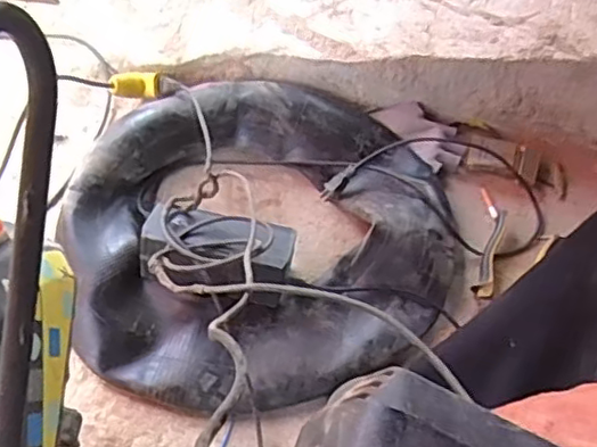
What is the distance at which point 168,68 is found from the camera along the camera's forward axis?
3.410 feet

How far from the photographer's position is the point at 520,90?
39.03 inches

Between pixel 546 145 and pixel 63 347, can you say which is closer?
pixel 63 347

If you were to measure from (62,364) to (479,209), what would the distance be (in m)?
0.641

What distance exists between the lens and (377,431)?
0.207 meters

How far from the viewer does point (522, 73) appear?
96.7cm

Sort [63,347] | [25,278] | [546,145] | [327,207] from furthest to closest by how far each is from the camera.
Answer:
[546,145], [327,207], [63,347], [25,278]

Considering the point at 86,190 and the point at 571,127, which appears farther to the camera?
the point at 571,127

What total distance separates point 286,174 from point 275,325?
23.3 centimetres

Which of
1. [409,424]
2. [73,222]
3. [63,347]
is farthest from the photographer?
[73,222]

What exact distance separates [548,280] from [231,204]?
518 millimetres

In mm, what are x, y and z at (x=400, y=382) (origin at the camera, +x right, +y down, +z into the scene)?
(31, 50, 220)

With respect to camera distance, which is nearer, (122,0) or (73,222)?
(73,222)

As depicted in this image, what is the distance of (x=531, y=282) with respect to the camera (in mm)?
548

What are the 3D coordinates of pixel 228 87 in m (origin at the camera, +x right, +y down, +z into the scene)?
(-0.099, -0.189, 0.976)

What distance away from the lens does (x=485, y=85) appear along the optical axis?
99.4cm

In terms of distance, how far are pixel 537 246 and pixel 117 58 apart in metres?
0.660

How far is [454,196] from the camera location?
0.983 meters

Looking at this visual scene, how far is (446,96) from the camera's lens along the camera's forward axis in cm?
101.6

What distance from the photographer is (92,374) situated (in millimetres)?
807

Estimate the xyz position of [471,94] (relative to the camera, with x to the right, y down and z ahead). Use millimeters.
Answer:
(241, -180, 1009)

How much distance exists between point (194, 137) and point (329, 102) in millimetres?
202

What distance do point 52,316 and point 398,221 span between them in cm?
48.7
